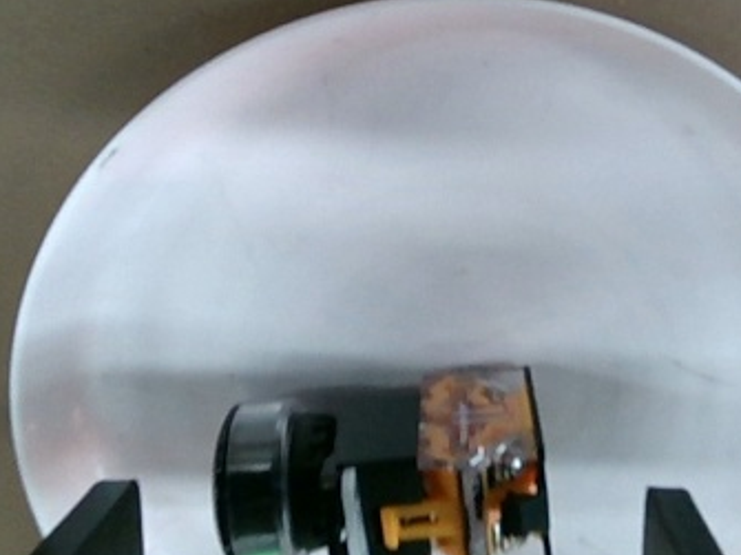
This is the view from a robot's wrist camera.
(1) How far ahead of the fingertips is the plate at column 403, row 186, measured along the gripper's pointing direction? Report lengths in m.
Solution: Something like 0.023 m.
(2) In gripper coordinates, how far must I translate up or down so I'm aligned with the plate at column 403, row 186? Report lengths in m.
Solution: It's 0.059 m up in the gripper's frame.
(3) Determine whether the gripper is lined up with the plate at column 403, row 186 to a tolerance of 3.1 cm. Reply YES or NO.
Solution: NO
